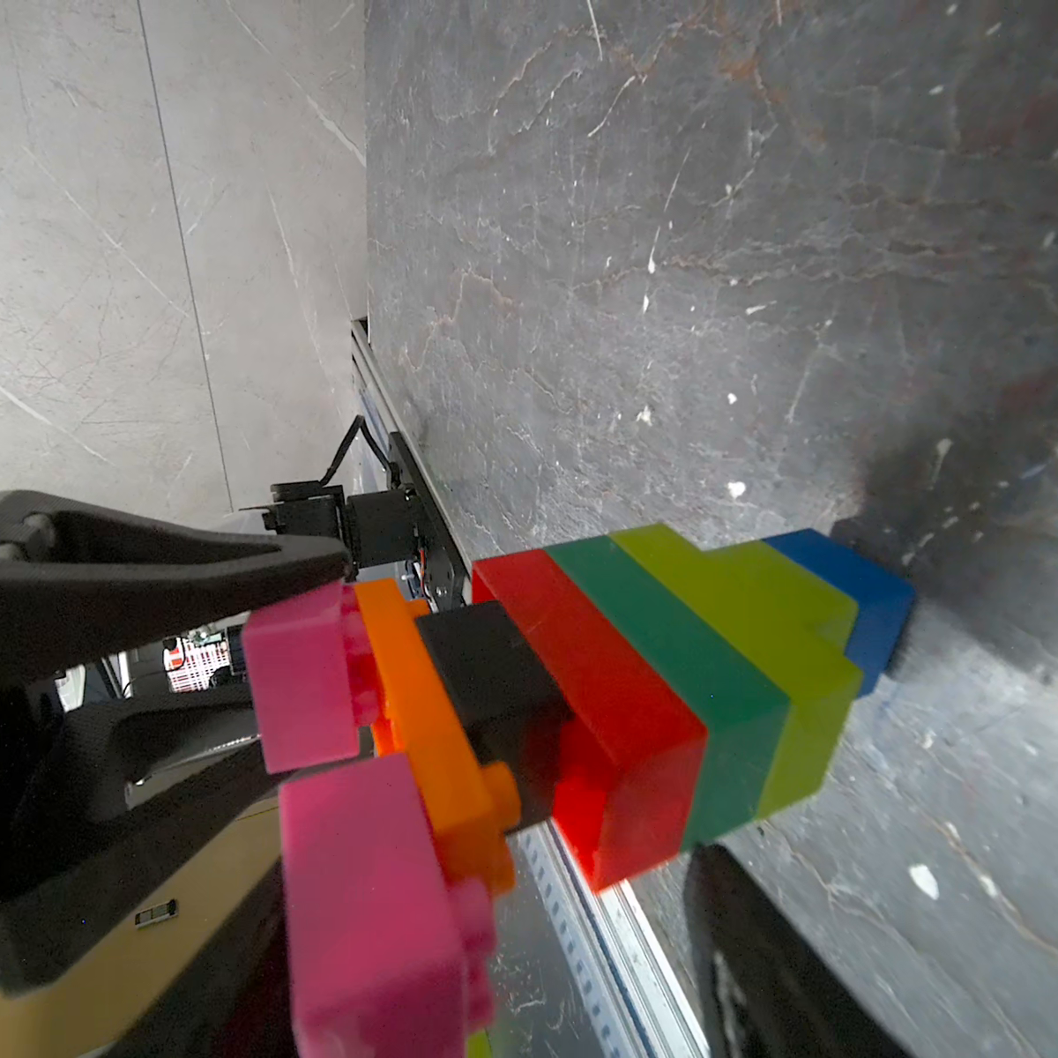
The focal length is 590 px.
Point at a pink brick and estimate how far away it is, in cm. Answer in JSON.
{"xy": [390, 938], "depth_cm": 6.8}
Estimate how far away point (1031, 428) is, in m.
0.123
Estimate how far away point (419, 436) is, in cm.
54.6
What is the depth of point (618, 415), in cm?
25.7
